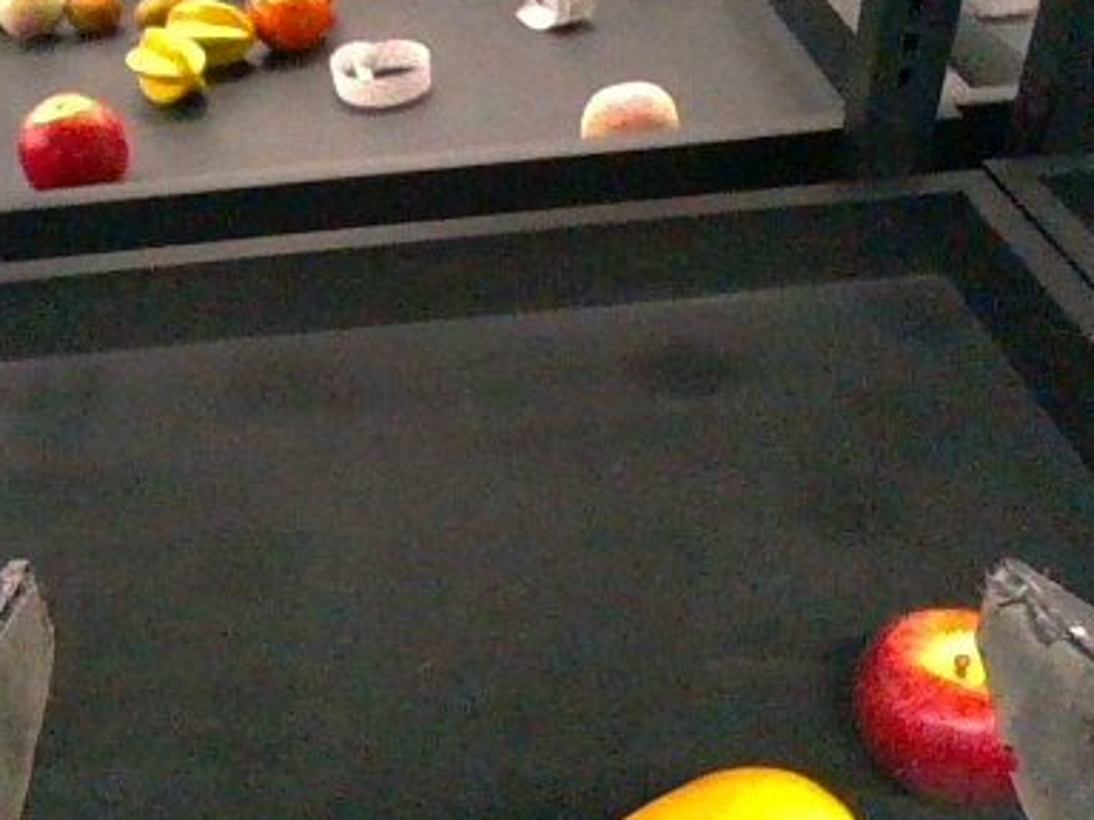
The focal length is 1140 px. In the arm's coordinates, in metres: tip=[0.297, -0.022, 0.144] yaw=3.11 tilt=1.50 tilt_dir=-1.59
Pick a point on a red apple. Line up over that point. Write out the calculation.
Red apple: pixel (938, 704)
Where the gripper would land: below the picture
Error right in the picture ≈ 0.174 m
Error up in the picture ≈ 0.231 m
Picture right, in the arm's axes = (cos(yaw), sin(yaw)) = (cos(3.11), sin(3.11)) = (-1.000, 0.032)
Picture up, in the arm's axes = (-sin(yaw), cos(yaw)) = (-0.032, -1.000)
Move = error right × picture right + error up × picture up = 0.174 × (-1.000, 0.032) + 0.231 × (-0.032, -1.000) = (-0.181, -0.225) m
New position = tip + move = (0.297, -0.022) + (-0.181, -0.225) = (0.116, -0.247) m
Length of the move = √((-0.181)² + (-0.225)²) = 0.289 m
Lined up before moving (within 0.02 m)? 0.289 ≥ 0.02, so no
